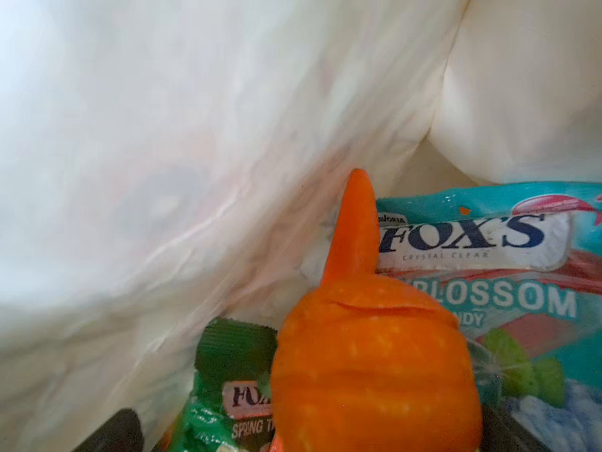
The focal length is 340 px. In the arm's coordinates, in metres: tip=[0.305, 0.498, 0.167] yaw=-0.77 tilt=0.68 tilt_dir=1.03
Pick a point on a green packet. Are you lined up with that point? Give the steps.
Green packet: pixel (221, 407)
Where the gripper would land if it went straight down: (301, 427)
Error right in the image ≈ -0.040 m
Error up in the image ≈ -0.006 m (measured in the arm's xy plane; from this camera angle, the point appears above the landing spot)
Image right, in the arm's axes = (cos(yaw), sin(yaw)) = (cos(-0.77), sin(-0.77)) = (0.718, -0.696)
Image up, in the arm's axes = (-sin(yaw), cos(yaw)) = (0.696, 0.718)
Move = error right × image right + error up × image up = -0.040 × (0.718, -0.696) + (-0.006) × (0.696, 0.718) = (-0.033, 0.024) m
Goal = tip + move = (0.305, 0.498) + (-0.033, 0.024) = (0.272, 0.522) m
Distance to move = √((-0.033)² + 0.024²) = 0.041 m
Lined up (within 0.02 m)? 0.041 ≥ 0.02, so no
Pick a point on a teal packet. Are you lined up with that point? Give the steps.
Teal packet: pixel (546, 300)
Where the gripper would land if it went straight down: (301, 427)
Error right in the image ≈ 0.087 m
Error up in the image ≈ 0.032 m
Image right, in the arm's axes = (cos(yaw), sin(yaw)) = (cos(-0.77), sin(-0.77)) = (0.718, -0.696)
Image up, in the arm's axes = (-sin(yaw), cos(yaw)) = (0.696, 0.718)
Move = error right × image right + error up × image up = 0.087 × (0.718, -0.696) + 0.032 × (0.696, 0.718) = (0.085, -0.038) m
Goal = tip + move = (0.305, 0.498) + (0.085, -0.038) = (0.390, 0.460) m
Distance to move = √(0.085² + (-0.038)²) = 0.093 m
Lined up (within 0.02 m)? 0.093 ≥ 0.02, so no
